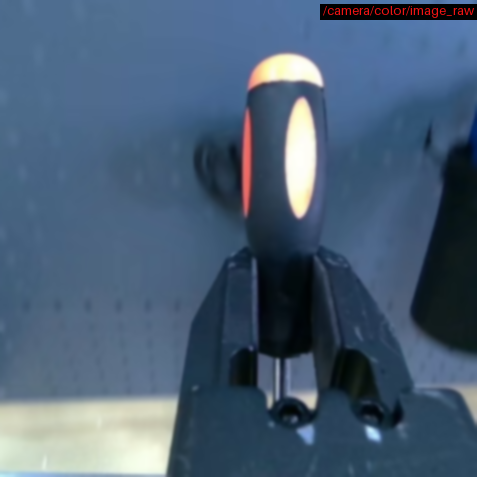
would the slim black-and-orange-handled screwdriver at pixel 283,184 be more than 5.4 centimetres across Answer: nope
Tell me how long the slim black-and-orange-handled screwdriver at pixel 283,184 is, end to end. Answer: 9.0 centimetres
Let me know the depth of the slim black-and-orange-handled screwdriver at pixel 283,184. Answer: 11.2 centimetres
